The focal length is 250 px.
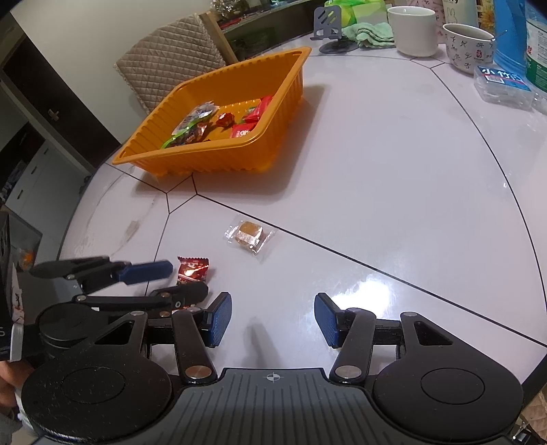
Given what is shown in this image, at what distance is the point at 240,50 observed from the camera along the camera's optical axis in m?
1.05

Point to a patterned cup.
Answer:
[468, 47]

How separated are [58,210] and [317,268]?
2.74m

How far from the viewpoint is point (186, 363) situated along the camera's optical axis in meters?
0.06

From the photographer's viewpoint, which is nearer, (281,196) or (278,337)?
(278,337)

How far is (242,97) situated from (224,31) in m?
0.67

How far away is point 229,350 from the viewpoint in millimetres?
190

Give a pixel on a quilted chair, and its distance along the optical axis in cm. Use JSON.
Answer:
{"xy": [170, 61], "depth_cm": 85.9}

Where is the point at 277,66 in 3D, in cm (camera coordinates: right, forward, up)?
(0.4, 31.3, 24.7)

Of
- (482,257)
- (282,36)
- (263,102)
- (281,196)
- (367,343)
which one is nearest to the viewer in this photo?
(367,343)

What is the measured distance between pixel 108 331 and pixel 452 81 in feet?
1.43

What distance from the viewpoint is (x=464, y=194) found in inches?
6.90

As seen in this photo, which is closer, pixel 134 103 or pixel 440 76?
pixel 440 76

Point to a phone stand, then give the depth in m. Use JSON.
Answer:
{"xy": [328, 30], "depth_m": 0.353}

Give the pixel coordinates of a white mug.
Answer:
[414,30]

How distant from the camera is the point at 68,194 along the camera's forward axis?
6.786 ft

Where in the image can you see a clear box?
(503, 85)

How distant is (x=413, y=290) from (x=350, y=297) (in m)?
0.05

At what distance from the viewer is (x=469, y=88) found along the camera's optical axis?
8.97 inches

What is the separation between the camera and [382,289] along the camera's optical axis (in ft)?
0.56

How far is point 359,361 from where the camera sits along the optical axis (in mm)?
61

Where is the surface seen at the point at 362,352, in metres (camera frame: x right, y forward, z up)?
(0.026, 0.066, -0.033)

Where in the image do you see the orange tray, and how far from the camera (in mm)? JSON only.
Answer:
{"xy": [218, 157], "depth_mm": 262}
